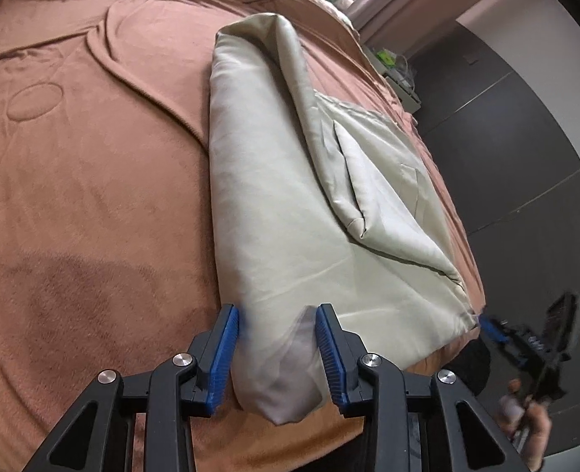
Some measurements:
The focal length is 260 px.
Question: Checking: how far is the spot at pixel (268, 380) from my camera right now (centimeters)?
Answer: 10.6 centimeters.

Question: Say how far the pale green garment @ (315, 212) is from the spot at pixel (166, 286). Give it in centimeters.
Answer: 9.7 centimeters.

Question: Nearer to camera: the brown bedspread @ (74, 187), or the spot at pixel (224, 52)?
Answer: The brown bedspread @ (74, 187).

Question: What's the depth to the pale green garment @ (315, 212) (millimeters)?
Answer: 154 millimeters.

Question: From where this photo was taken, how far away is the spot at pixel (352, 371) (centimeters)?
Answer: 7.4 centimeters.

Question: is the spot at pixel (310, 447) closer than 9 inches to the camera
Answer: Yes.

